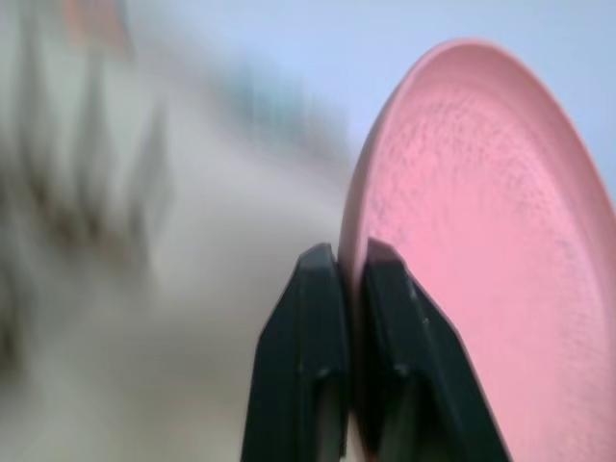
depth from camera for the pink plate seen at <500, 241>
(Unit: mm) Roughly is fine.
162 mm.
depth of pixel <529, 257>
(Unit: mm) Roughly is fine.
175 mm.
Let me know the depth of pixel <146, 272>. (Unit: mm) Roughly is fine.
252 mm.
